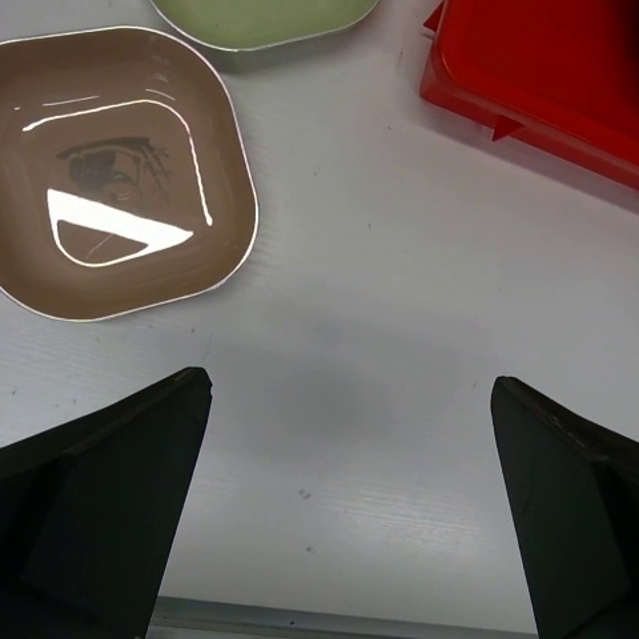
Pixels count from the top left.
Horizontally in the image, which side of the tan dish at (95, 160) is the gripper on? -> right
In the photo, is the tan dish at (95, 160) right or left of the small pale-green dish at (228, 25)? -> left
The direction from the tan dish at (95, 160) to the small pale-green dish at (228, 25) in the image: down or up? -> up
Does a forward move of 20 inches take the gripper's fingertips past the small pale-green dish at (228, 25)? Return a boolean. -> true
